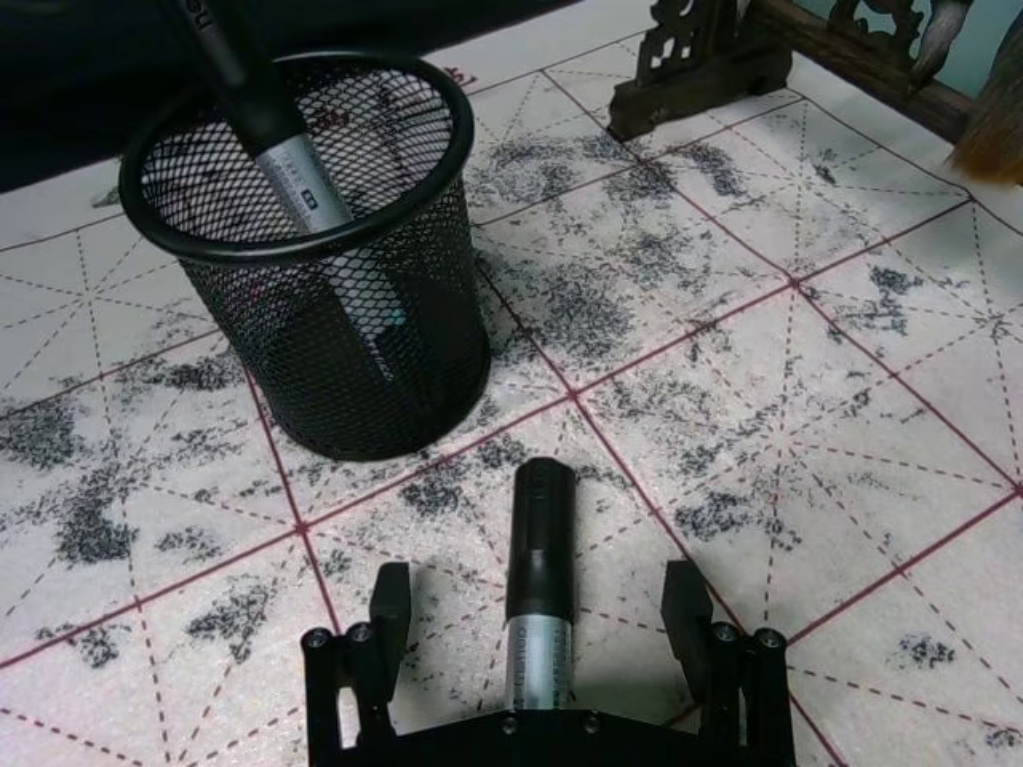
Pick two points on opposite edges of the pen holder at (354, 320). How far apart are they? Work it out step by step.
Real span ≈ 7.6 cm
Edge pixels: (183, 268), (470, 247)
Span in the image = √((470 - 183)² + (268 - 247)²) = 288 px
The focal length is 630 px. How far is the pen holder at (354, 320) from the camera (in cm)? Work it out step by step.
Distance = focal length · real span / span in the image = 630 · 7.6 / 288 = 16.6 cm
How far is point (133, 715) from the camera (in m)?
0.175
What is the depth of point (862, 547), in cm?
18.9
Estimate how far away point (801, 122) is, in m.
0.311
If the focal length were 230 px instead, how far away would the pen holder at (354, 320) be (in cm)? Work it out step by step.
Distance = focal length · real span / span in the image = 230 · 7.6 / 288 = 6.1 cm
